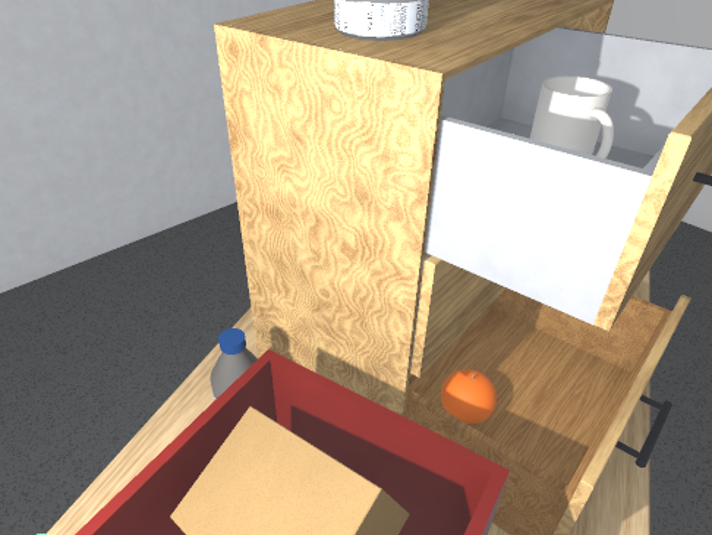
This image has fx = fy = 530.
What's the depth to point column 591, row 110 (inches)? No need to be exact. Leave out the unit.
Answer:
23
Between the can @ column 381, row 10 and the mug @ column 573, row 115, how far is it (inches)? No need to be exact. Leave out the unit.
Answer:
10
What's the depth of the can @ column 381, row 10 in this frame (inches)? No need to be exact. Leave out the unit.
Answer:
18
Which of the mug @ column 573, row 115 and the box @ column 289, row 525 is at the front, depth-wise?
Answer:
box
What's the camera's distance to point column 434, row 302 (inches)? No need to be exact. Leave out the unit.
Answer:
21
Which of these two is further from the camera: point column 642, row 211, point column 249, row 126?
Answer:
point column 249, row 126
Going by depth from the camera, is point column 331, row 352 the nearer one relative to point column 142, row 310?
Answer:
yes
